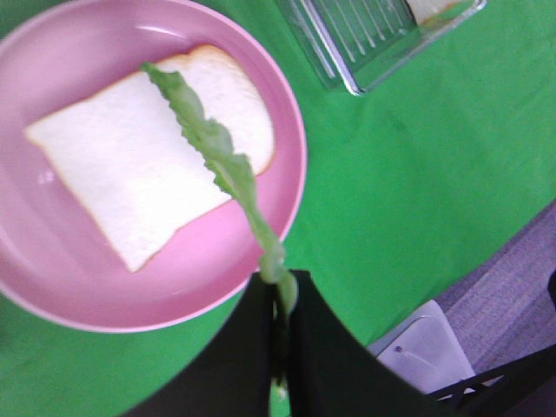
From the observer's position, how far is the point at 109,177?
0.846 feet

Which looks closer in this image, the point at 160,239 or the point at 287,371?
the point at 287,371

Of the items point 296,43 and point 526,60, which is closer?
point 296,43

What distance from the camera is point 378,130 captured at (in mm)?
358

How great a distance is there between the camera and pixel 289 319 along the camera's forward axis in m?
0.096

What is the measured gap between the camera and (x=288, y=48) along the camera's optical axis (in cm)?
32.0

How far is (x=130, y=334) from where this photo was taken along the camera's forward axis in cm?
29.8

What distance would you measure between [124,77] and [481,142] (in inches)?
12.46

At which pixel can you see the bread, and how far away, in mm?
(121,173), 260 mm

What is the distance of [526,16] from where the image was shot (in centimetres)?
40.6

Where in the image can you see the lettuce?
[216, 148]

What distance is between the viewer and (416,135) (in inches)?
14.70

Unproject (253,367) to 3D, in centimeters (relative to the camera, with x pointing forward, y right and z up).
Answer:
(7.3, -0.4, -3.0)

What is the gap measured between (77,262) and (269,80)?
0.173 m

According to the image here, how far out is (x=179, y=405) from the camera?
2.41 inches

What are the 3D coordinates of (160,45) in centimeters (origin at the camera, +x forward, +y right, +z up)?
(27.9, -7.5, 9.3)

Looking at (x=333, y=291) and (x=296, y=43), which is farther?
(x=333, y=291)

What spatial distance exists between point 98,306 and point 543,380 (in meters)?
0.467

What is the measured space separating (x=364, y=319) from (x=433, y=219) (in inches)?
4.32
